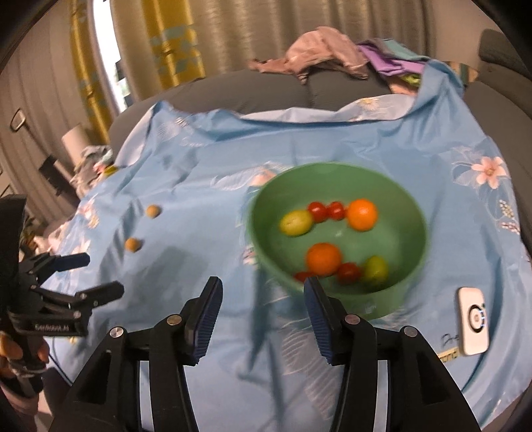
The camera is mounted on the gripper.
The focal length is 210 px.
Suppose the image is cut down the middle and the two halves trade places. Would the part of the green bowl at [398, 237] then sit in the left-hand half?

yes

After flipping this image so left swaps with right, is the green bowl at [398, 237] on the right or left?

left

